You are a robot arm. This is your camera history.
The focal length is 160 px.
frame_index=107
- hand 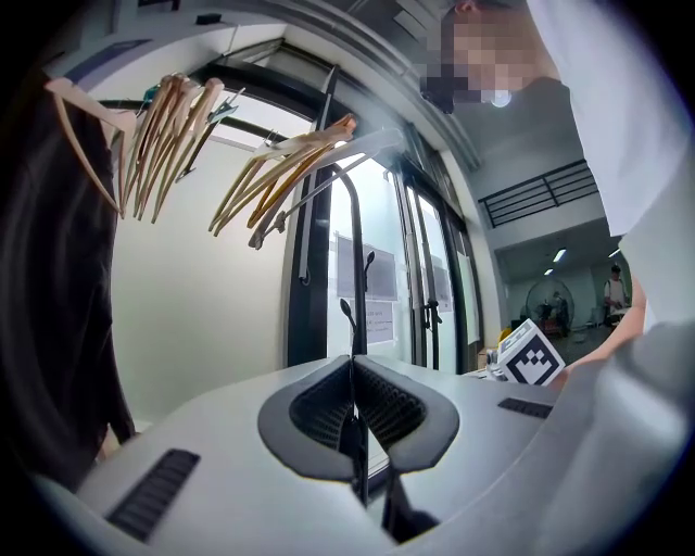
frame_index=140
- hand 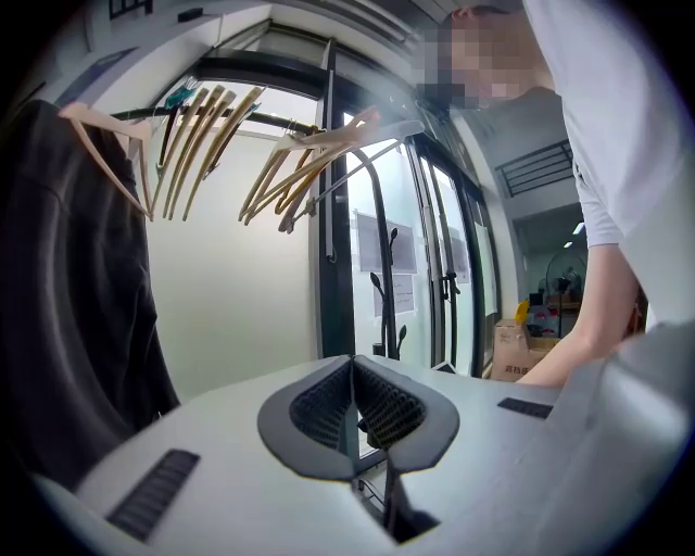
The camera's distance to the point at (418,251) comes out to 1000mm.
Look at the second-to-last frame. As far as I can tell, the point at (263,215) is 378mm from the camera.
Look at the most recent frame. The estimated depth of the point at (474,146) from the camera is 2019mm.
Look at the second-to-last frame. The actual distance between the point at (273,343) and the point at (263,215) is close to 428mm.
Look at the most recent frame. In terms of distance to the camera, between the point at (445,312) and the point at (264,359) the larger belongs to the point at (445,312).
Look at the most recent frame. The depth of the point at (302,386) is 68mm.
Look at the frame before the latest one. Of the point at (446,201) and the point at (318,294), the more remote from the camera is the point at (446,201).
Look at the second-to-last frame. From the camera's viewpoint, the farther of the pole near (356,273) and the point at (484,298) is the point at (484,298).
